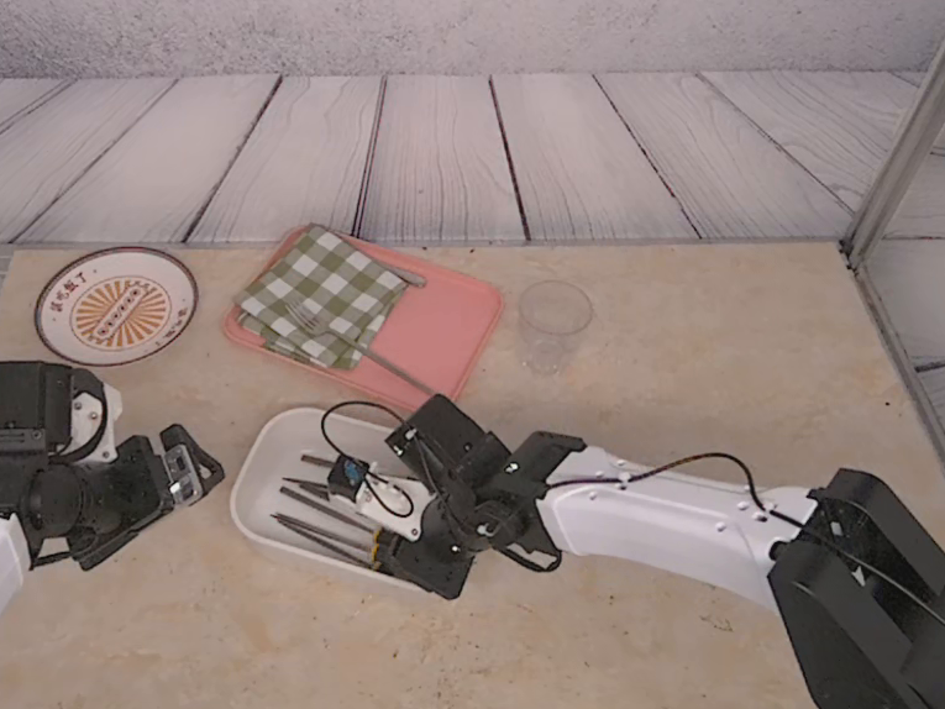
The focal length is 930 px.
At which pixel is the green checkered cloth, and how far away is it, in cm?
(323, 298), 115.7 cm
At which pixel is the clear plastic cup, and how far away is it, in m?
(550, 313), 1.118 m
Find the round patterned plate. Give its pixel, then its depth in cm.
(103, 305), 117.4 cm
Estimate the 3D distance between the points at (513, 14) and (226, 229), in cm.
47.0
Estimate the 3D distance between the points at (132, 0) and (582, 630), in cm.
80.2
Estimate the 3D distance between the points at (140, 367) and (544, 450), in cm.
58.5
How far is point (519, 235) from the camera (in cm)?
126.9
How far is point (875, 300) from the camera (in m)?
1.241
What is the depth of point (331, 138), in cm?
114.0
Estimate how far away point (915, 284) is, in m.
1.178
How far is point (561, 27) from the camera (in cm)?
103.7
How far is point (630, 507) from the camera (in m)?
0.588
